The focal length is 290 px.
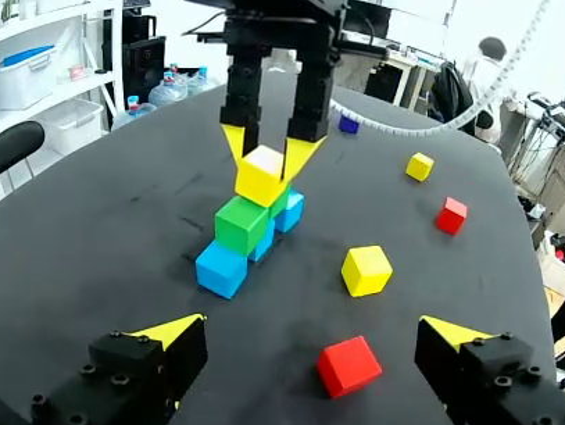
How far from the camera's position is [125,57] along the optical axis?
1365 mm

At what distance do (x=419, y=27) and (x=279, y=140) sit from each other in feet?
9.43

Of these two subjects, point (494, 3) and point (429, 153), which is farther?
point (494, 3)

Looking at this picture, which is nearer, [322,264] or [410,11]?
[322,264]

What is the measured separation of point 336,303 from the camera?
23.3cm

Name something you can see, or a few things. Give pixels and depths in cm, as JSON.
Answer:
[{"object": "yellow cube", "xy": [261, 175], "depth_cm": 20.7}]

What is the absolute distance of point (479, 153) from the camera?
0.56 m

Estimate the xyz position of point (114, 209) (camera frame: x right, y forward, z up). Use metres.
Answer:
(-0.186, 0.285, 0.004)

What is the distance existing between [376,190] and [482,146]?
1.548 feet

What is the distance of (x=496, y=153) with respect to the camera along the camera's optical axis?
59.8 centimetres

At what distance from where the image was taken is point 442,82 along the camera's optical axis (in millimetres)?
1072

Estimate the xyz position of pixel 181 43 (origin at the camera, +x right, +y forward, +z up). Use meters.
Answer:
(-0.894, 2.087, 1.421)

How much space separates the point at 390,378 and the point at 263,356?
0.10 metres

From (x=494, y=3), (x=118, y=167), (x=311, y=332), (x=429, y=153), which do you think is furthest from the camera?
(x=494, y=3)

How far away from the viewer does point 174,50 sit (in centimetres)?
206.4

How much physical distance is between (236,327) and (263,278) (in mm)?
52

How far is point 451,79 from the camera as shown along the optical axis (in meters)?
1.04

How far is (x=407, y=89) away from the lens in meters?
2.31
